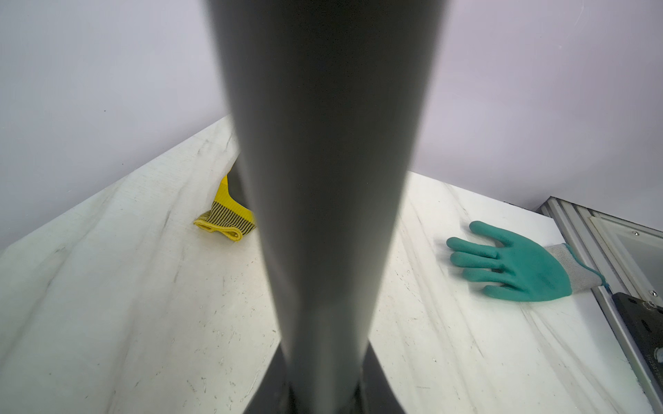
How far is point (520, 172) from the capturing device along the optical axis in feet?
1.584

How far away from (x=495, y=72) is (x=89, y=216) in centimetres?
65.2

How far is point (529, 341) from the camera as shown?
0.274m

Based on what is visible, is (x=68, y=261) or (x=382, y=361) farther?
(x=68, y=261)

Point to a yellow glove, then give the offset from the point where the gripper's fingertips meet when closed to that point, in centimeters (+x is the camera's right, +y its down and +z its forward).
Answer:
[225, 215], offset (-13.5, -3.6, 21.8)

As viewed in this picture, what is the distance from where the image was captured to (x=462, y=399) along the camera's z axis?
225 millimetres

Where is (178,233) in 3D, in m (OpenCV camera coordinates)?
(-0.194, 0.036, 0.306)

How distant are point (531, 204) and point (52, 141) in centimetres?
82.4

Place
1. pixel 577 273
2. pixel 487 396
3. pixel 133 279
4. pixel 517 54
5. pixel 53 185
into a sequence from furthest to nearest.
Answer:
pixel 517 54 → pixel 577 273 → pixel 53 185 → pixel 133 279 → pixel 487 396

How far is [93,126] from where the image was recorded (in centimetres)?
31.8

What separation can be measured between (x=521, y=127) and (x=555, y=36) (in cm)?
13.5

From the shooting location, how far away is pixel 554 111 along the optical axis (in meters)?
0.408

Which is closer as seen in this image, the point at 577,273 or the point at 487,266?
the point at 487,266

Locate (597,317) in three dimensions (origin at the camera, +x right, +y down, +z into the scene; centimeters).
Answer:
(35.9, 14.2, 30.8)

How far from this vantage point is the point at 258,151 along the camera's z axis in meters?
0.060

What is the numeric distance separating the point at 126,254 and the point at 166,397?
162 mm

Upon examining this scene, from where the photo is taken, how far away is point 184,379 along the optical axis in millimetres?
205

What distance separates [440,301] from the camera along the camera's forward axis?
0.961 feet
